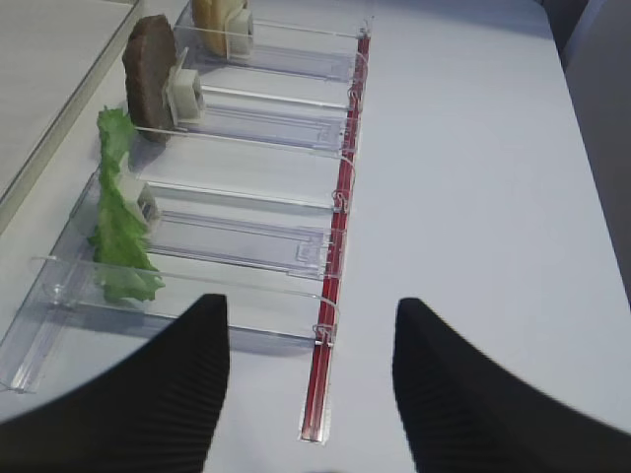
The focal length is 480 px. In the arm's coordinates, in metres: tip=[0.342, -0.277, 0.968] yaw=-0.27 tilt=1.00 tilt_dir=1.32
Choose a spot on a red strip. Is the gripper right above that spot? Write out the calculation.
Red strip: pixel (330, 326)
Spot straight below the gripper: (322, 452)
Offset right in the picture ≈ 0.006 m
Offset up in the picture ≈ 0.072 m
Picture right, in the arm's axes = (cos(yaw), sin(yaw)) = (cos(-0.27), sin(-0.27)) = (0.964, -0.267)
Picture up, in the arm's axes = (-sin(yaw), cos(yaw)) = (0.267, 0.964)
Move = offset right × picture right + offset up × picture up = 0.006 × (0.964, -0.267) + 0.072 × (0.267, 0.964) = (0.025, 0.068) m
Goal = tip + move = (0.342, -0.277) + (0.025, 0.068) = (0.367, -0.209) m
Length of the move = √(0.025² + 0.068²) = 0.072 m
Lined up (within 0.02 m)? 0.072 ≥ 0.02, so no
